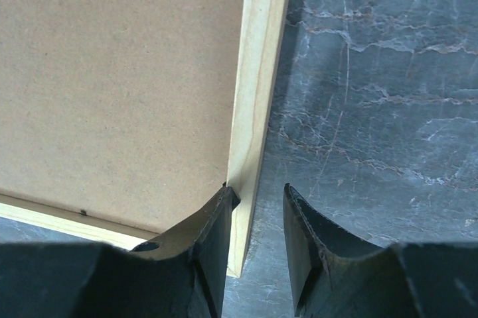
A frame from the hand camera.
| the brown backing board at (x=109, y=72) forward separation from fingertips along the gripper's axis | 4.3 centimetres |
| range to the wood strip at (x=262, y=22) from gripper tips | 8.0 centimetres |
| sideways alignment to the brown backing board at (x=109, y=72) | 7.4 centimetres to the left |
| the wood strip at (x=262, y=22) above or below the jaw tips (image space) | above |
